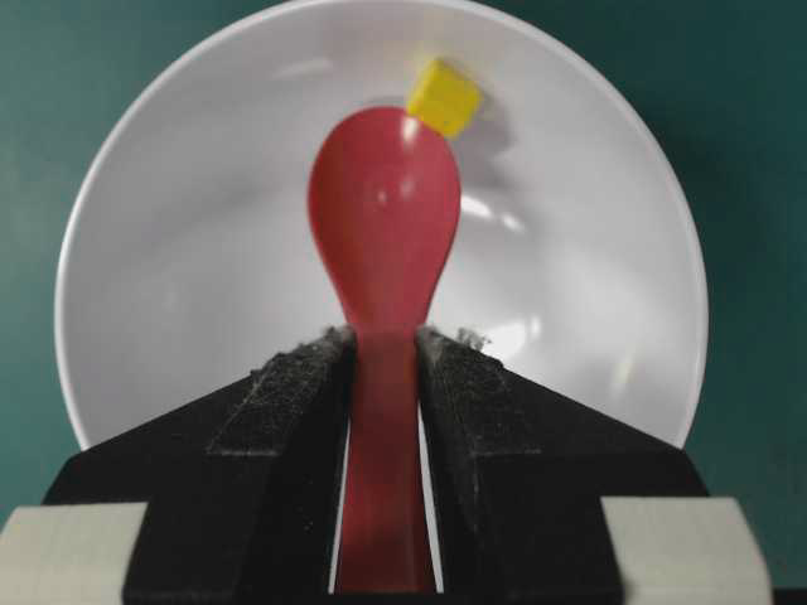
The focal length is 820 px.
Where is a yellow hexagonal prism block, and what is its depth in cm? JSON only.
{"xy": [445, 97], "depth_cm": 20.1}
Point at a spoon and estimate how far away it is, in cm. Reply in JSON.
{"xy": [381, 240], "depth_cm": 16.6}
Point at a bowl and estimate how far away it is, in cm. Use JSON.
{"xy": [593, 290], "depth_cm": 21.8}
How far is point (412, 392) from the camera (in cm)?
14.0
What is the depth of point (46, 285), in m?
0.266
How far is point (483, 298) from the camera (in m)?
0.241
